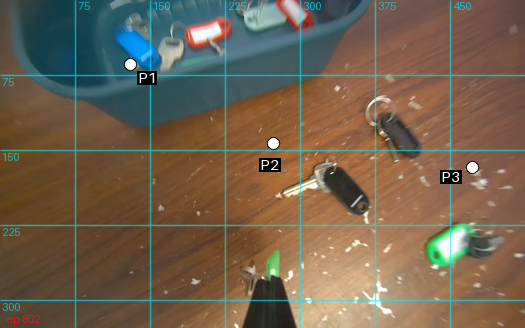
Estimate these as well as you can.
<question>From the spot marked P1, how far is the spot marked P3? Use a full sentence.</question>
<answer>The Euclidean distance from the spot marked P1 to the spot marked P3 measures 35 cm.</answer>
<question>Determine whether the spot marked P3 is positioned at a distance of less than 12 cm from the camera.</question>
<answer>Nope.</answer>
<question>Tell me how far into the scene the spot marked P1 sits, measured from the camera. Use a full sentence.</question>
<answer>The camera's distance to the spot marked P1 comes out to 18 cm.</answer>
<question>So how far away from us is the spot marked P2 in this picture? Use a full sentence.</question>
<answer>The camera depth at the spot marked P2 is 18 cm.</answer>
